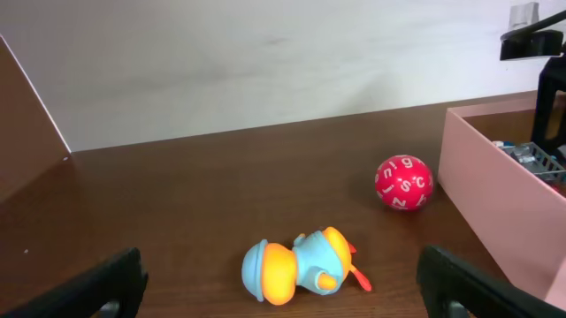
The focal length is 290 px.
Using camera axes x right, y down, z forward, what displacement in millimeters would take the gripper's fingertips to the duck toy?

(26, 58, 153)

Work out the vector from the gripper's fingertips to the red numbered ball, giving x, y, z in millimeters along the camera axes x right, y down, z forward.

(134, -16, 223)

